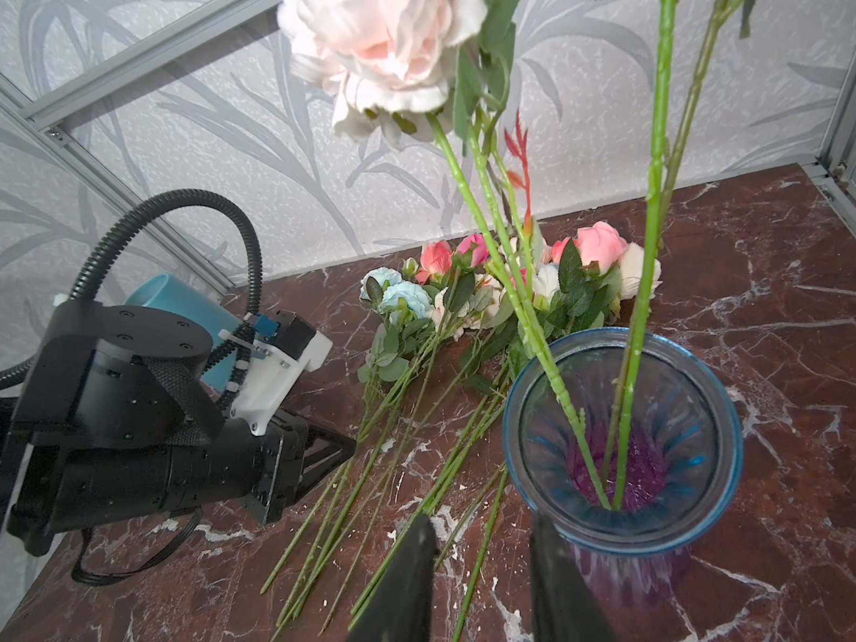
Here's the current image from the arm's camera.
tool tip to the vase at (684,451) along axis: 65 millimeters.
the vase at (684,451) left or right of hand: Right.
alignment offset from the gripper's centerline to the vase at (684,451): 101 millimeters right, then 40 millimeters down.
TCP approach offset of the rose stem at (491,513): 188 millimeters.
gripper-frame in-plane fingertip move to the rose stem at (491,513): 19 millimeters right, then 243 millimeters down.
